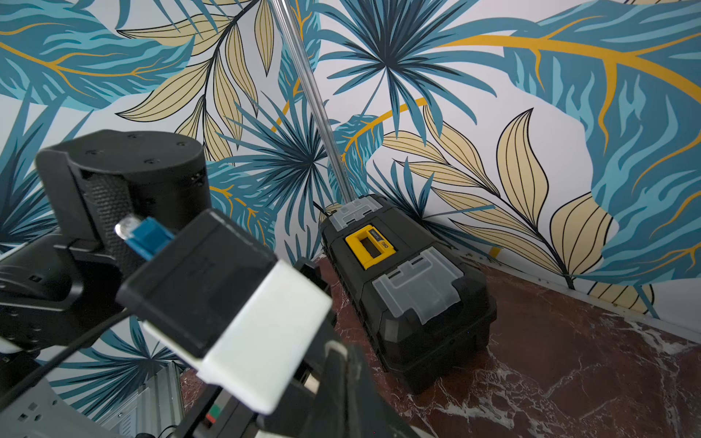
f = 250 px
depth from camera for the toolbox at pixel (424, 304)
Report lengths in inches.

Roughly 14.6 inches.

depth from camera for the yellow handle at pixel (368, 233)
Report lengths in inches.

Roughly 22.0 inches.

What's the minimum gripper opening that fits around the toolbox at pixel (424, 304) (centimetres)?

About 20.3 centimetres.

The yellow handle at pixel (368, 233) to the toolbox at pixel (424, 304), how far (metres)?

roughly 0.218 metres

